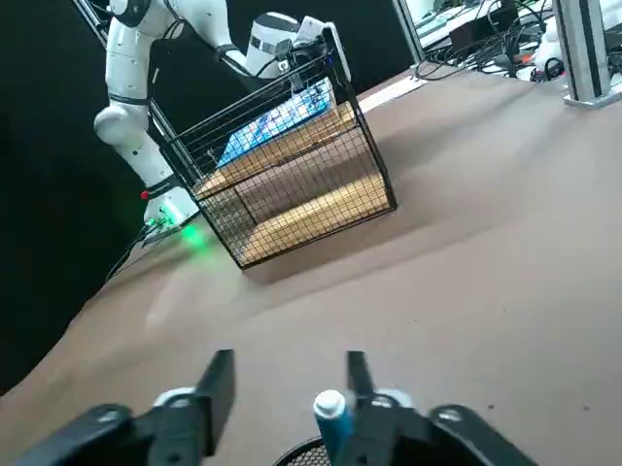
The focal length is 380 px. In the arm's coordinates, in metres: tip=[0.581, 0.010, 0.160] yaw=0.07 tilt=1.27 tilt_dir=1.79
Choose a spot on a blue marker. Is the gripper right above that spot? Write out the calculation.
Blue marker: at (330, 416)
Spot straight below the gripper: (323, 410)
Offset right in the picture ~ 0.003 m
Offset up in the picture ~ -0.003 m
Picture right, in the arm's axes = (cos(yaw), sin(yaw)) = (cos(0.07), sin(0.07)) = (0.998, 0.070)
Picture up, in the arm's axes = (-sin(yaw), cos(yaw)) = (-0.070, 0.998)
Move = offset right * picture right + offset up * picture up = 0.003 * (0.998, 0.070) + (-0.003) * (-0.070, 0.998) = (0.003, -0.003) m
Goal = tip + move = (0.581, 0.010) + (0.003, -0.003) = (0.584, 0.007) m
Distance to move = sqrt(0.003**2 + (-0.003)**2) = 0.004 m
Lined up (within 0.02 m)? 0.004 < 0.02, so yes
